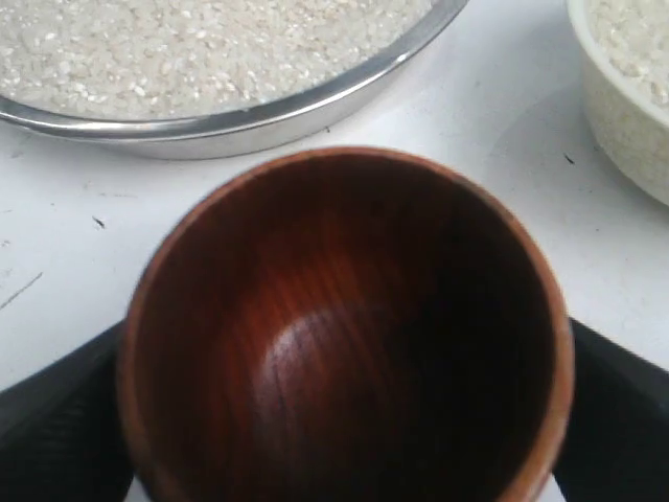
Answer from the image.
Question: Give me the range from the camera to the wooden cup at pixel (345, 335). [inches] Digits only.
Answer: 5.0

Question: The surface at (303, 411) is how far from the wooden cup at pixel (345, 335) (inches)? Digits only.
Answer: 0.8

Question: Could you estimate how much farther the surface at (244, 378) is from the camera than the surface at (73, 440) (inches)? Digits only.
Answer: 1.5

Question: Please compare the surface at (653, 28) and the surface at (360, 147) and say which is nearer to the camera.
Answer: surface at (360, 147)

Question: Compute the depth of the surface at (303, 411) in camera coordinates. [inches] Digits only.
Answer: 4.7

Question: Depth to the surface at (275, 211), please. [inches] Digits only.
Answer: 4.1

